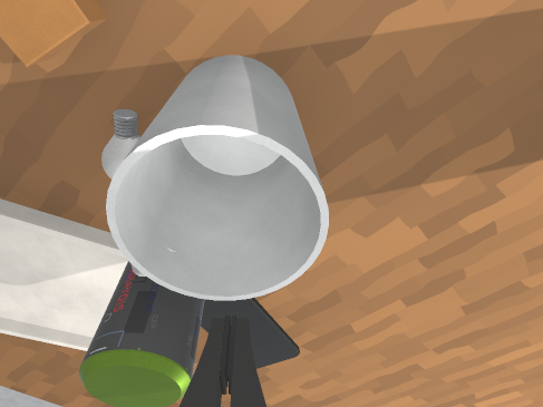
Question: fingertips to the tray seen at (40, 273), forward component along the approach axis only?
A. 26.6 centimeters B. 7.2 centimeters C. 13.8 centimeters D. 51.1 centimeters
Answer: C.

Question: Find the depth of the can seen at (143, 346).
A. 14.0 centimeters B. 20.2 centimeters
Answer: A.

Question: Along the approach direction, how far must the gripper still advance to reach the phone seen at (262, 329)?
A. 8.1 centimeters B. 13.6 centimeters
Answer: B.

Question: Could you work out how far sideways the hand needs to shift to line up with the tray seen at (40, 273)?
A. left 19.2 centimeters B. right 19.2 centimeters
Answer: A.

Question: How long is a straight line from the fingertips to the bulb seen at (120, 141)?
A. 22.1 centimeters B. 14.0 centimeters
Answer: B.

